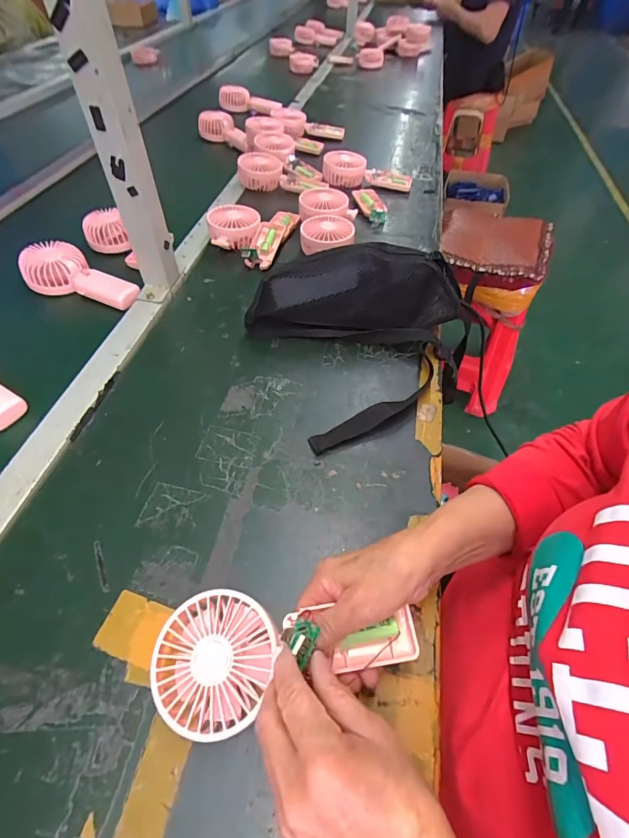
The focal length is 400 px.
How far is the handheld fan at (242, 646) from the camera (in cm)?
27.7
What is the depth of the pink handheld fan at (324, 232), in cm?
65.0
